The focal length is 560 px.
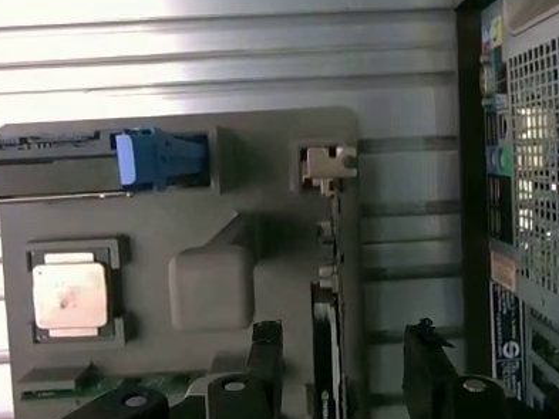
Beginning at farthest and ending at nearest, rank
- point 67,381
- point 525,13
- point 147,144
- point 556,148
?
point 67,381, point 525,13, point 556,148, point 147,144

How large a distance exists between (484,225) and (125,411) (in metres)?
0.272

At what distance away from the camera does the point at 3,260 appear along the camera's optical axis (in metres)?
0.352

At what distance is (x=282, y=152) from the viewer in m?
0.340

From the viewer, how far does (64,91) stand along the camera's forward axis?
35.2cm

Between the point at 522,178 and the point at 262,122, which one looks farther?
the point at 262,122

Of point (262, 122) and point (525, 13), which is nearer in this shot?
point (525, 13)

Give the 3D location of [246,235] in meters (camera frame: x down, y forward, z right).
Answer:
(0.012, 0.276, -0.015)

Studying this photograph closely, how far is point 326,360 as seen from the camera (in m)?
0.273

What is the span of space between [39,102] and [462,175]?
0.263 meters

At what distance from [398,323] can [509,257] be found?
88 millimetres

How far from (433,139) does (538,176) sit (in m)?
0.095

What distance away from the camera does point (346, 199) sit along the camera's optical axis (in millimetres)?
342

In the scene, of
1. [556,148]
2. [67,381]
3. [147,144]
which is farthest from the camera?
[67,381]

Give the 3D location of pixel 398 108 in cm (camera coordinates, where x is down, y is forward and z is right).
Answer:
(-6.3, 33.9, 7.4)

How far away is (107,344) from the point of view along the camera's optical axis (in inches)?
13.44

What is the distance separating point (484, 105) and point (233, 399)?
26.0 cm

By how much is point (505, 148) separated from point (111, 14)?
24.7cm

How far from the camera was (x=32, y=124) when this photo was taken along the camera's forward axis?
0.353 metres

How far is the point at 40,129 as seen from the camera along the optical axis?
35.0 cm

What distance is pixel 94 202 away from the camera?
34.5cm

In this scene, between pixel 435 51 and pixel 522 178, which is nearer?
pixel 522 178

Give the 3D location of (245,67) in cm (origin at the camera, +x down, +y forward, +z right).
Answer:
(-8.8, 34.3, -2.1)
